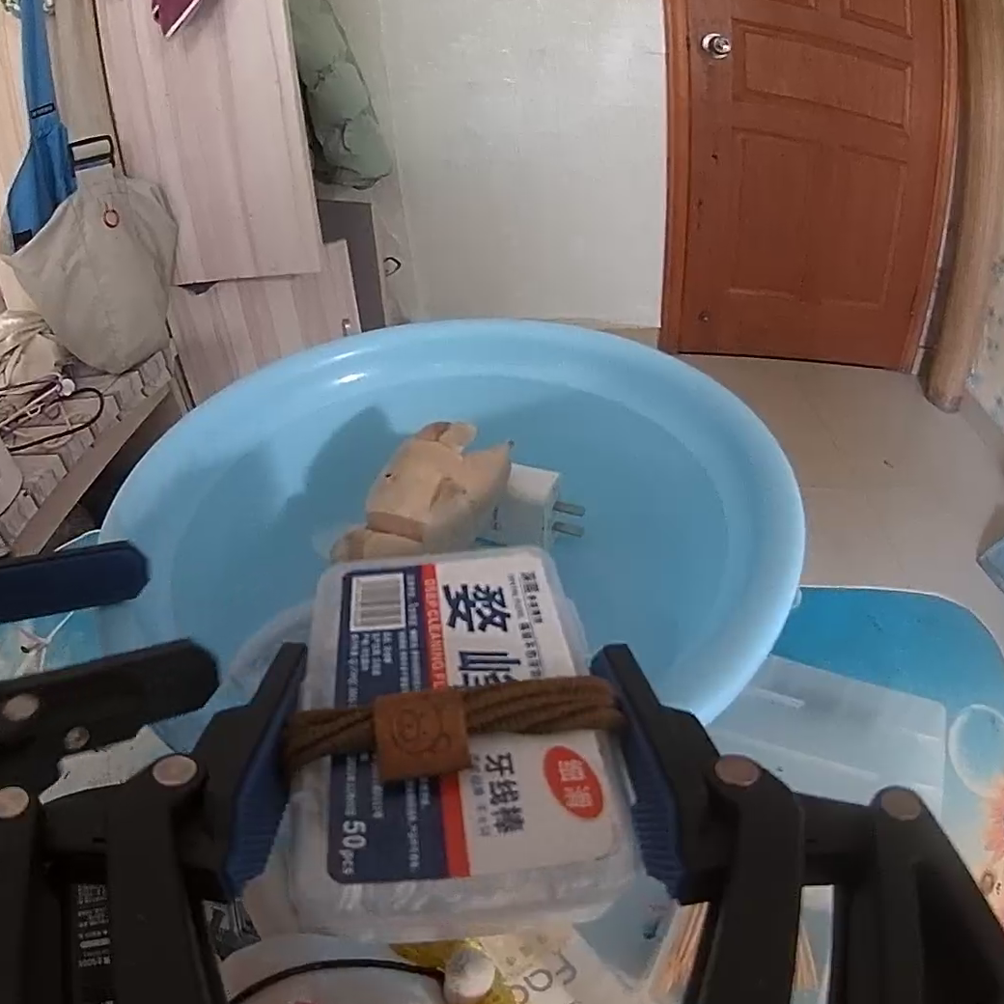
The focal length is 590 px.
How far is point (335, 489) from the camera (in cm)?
30.3
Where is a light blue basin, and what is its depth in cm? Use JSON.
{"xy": [750, 466], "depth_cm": 19.2}
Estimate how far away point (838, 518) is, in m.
1.024
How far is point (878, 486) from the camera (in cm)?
108.0
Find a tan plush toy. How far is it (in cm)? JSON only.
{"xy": [432, 485], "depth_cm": 23.2}
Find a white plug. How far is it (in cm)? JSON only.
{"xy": [539, 514], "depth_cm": 27.4}
